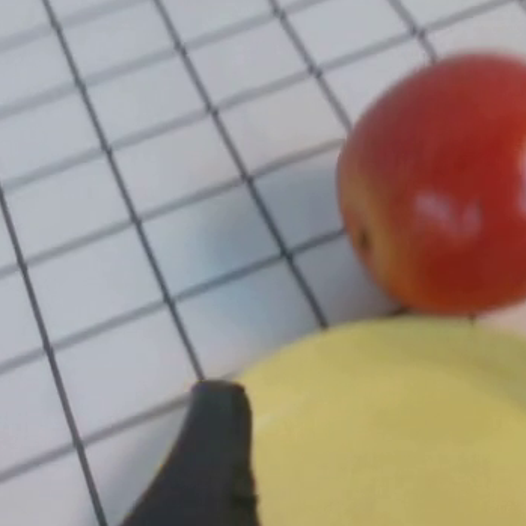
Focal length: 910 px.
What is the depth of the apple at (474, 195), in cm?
29.0
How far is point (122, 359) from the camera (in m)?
0.344
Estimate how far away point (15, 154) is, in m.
0.405
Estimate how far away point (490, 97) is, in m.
0.275
